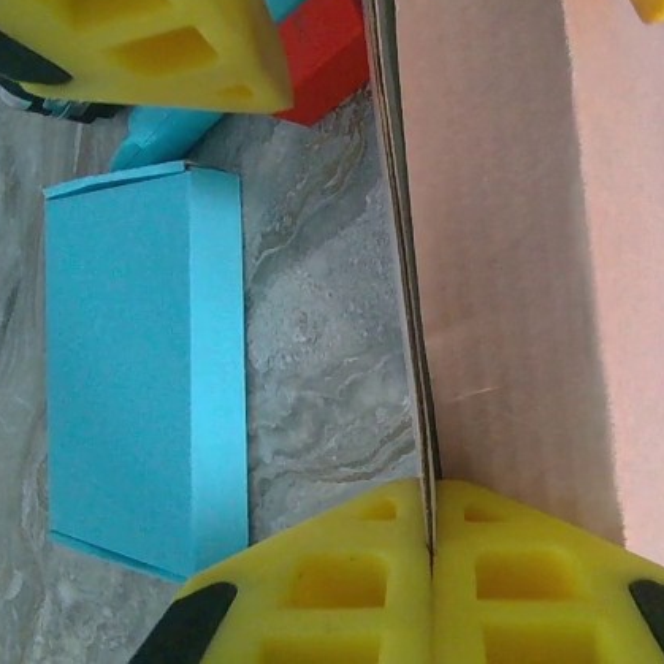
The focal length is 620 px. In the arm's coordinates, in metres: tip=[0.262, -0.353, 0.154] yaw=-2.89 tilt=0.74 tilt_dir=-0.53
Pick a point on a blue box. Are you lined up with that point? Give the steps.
Blue box: at (148, 466)
Where the gripper would land if it went straight down: (655, 406)
Gap right in the image ~ -0.231 m
Gap up in the image ~ -0.042 m
Image right, in the arm's axes = (cos(yaw), sin(yaw)) = (cos(-2.89), sin(-2.89)) = (-0.969, -0.249)
Image up, in the arm's axes = (-sin(yaw), cos(yaw)) = (0.249, -0.969)
Move = gap right * image right + gap up * image up = -0.231 * (-0.969, -0.249) + (-0.042) * (0.249, -0.969) = (0.213, 0.098) m
Goal = tip + move = (0.262, -0.353) + (0.213, 0.098) = (0.475, -0.255) m
Length of the move = sqrt(0.213**2 + 0.098**2) = 0.234 m
Lined up (within 0.02 m)? 0.234 >= 0.02, so no
